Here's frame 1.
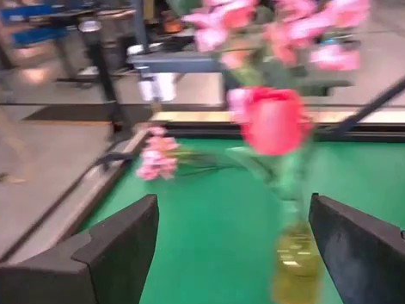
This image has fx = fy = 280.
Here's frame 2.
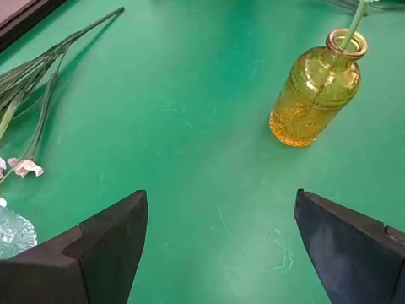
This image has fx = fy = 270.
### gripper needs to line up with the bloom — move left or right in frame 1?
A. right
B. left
A

